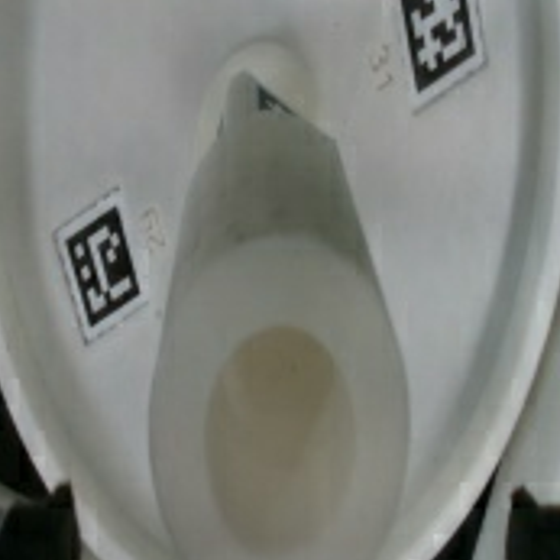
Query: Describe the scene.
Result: A pale, hollow object with a rounded opening stands on a round white surface with a raised rim. Two black-and-white square markers are stuck to the surface, one on the left and one at the upper right. Dark gripper parts show at the bottom corners.
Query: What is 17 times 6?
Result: 102
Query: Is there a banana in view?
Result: No, there isn't.
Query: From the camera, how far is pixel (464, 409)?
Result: roughly 19.2 centimeters
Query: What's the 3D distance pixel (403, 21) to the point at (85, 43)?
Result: roughly 10.5 centimeters
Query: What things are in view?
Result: Pale hollow object, round white surface, two square markers, dark gripper tips
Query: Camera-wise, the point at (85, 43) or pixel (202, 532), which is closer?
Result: pixel (202, 532)
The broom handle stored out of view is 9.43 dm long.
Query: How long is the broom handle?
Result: The broom handle is 9.43 dm long.
